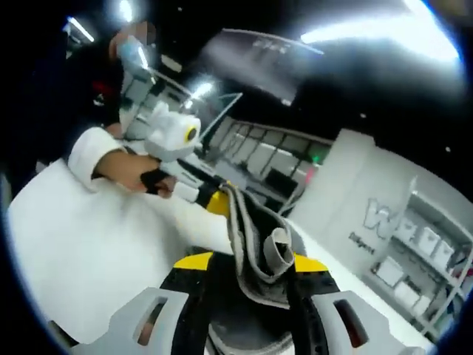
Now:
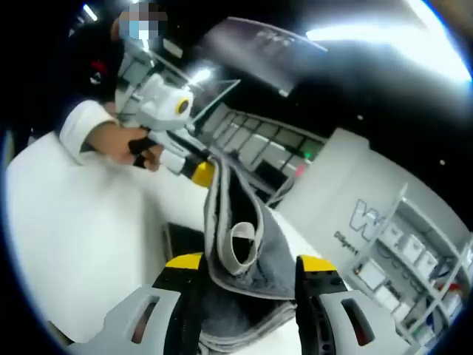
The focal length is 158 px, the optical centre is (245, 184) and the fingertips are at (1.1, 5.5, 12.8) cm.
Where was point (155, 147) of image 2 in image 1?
[168, 179]
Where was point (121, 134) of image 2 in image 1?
[131, 162]
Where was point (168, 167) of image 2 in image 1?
[183, 197]
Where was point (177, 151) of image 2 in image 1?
[189, 182]
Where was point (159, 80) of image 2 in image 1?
[164, 108]
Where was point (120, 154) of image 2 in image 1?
[131, 182]
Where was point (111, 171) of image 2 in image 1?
[124, 198]
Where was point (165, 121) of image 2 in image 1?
[175, 150]
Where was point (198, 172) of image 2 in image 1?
[212, 202]
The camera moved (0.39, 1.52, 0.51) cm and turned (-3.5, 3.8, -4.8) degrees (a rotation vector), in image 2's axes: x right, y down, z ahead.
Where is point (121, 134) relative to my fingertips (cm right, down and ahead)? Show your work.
Same point in image 1: (131, 162)
Lens distortion: too large to triangulate
Depth: about 17.4 cm
Right of the camera: about -18.9 cm
Down from the camera: about -7.7 cm
From the fingertips = (right, down, depth) - fingertips = (-18.9, -7.7, 17.4) - (1.1, 5.5, 12.8) = (-20.0, -13.2, 4.6) cm
Is that point where the fingertips would close? no
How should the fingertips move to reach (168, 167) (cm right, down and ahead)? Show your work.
Same point in image 1: (183, 197)
Lens distortion: too large to triangulate
Depth: about 18.6 cm
Right of the camera: about -10.0 cm
Down from the camera: about -2.2 cm
From the fingertips = (right, down, depth) - fingertips = (-10.0, -2.2, 18.6) - (1.1, 5.5, 12.8) = (-11.1, -7.7, 5.8) cm
Is that point where the fingertips would close? no
